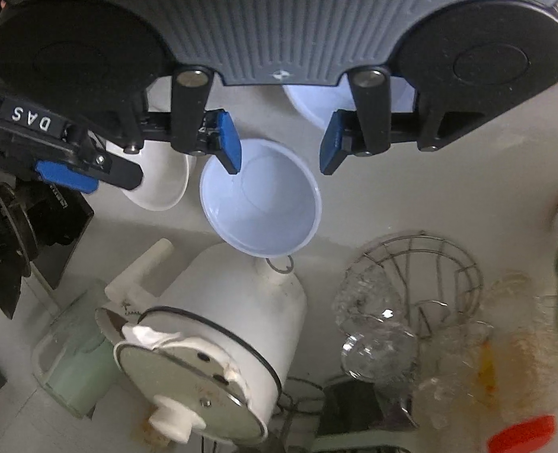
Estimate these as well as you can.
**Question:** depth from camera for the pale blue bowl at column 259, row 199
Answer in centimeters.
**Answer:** Approx. 32.1 cm

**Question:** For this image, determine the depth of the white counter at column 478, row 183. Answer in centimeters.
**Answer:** Approx. 23.9 cm

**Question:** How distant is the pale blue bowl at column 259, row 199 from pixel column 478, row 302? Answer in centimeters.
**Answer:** Approx. 28.4 cm

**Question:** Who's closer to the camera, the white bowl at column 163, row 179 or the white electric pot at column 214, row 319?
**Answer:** The white electric pot

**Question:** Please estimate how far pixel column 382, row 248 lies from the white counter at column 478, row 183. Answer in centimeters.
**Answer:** Approx. 12.3 cm

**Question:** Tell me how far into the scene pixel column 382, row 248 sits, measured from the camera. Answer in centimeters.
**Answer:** Approx. 30.5 cm

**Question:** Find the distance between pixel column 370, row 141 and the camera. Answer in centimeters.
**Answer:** Approx. 9.4 cm

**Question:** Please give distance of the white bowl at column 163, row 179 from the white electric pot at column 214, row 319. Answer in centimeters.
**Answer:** Approx. 18.7 cm

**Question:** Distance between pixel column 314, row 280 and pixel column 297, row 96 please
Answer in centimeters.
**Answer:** Approx. 21.4 cm

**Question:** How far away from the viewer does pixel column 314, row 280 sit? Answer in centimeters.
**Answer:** Approx. 35.3 cm

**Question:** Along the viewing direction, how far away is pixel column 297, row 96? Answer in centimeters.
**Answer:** Approx. 22.0 cm

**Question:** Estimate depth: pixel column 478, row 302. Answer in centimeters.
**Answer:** Approx. 29.0 cm

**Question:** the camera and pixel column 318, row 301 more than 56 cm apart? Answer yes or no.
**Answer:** No

